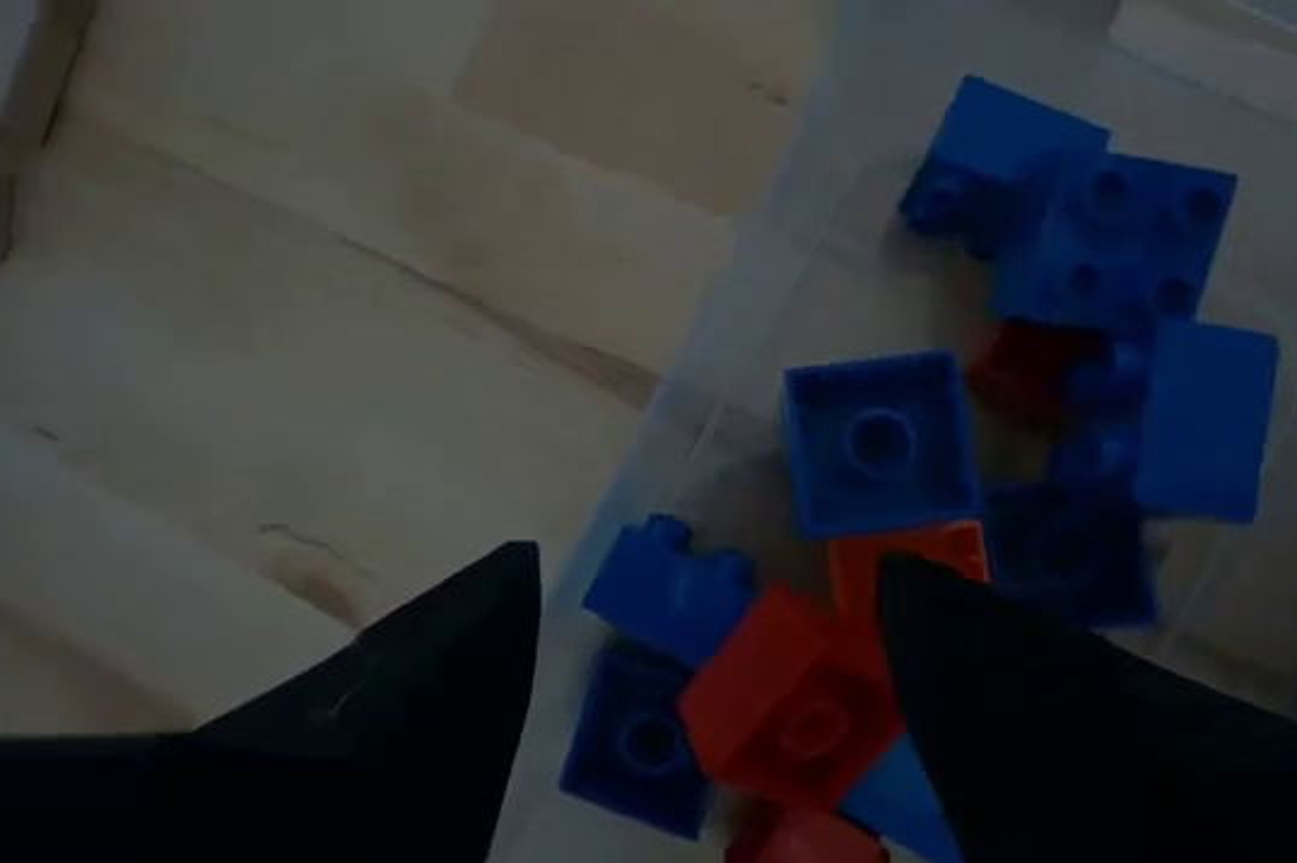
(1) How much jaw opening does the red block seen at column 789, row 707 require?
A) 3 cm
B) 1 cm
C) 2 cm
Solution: A
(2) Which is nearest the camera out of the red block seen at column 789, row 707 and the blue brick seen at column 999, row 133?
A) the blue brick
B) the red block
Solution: B
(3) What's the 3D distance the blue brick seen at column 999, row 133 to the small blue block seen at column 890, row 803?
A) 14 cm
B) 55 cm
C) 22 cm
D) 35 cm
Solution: A
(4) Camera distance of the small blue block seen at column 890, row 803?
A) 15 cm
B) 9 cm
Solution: A
